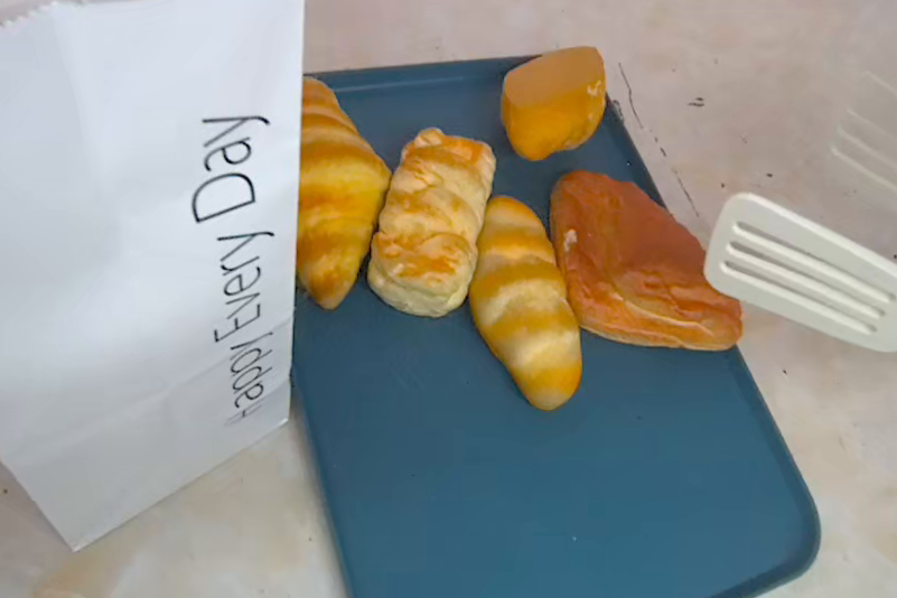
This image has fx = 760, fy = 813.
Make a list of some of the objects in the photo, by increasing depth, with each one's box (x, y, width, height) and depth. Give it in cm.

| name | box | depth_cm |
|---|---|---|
| small yellow bread | [367, 128, 129, 189] | 42.1 |
| small yellow bread | [469, 196, 112, 215] | 42.6 |
| small yellow bread | [296, 77, 94, 233] | 42.6 |
| small yellow bread | [501, 47, 106, 113] | 47.7 |

